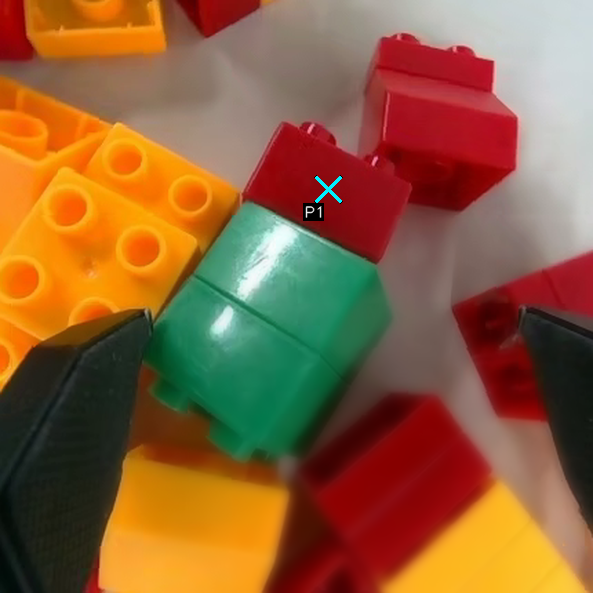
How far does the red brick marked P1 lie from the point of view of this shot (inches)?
4
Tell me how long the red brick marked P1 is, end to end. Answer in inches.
1
